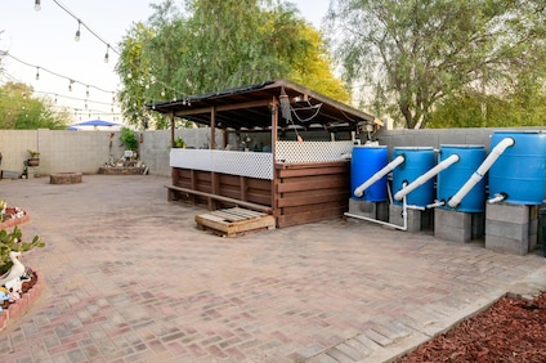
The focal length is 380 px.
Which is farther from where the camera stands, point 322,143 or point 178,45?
point 178,45

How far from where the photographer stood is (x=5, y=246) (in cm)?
356

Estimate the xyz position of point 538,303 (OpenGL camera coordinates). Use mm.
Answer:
(2265, -1030, -3703)

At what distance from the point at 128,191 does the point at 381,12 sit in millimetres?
11167

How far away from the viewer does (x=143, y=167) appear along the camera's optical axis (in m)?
15.2

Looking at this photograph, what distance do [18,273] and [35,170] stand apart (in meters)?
12.2

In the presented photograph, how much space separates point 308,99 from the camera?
6671mm

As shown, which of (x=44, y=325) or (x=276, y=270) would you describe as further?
(x=276, y=270)

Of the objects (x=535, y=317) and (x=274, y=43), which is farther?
(x=274, y=43)

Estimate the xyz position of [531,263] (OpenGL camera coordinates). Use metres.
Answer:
(2.92, -0.91, -4.86)

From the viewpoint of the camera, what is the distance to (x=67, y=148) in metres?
14.4

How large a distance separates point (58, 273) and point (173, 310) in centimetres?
163

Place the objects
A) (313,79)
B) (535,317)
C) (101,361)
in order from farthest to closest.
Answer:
(313,79), (535,317), (101,361)

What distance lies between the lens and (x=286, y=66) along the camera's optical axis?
1375 cm

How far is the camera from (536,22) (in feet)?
43.6

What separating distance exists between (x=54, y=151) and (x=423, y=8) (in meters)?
14.7

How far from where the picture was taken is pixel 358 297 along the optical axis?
143 inches

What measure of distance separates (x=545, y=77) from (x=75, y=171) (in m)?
17.1

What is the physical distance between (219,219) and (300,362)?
3.66 meters

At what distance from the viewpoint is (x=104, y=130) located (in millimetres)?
15654

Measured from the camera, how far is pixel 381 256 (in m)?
4.93

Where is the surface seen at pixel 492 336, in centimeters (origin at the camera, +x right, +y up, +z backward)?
(156, -110, -308)

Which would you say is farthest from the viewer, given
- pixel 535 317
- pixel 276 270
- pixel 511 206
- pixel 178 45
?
pixel 178 45
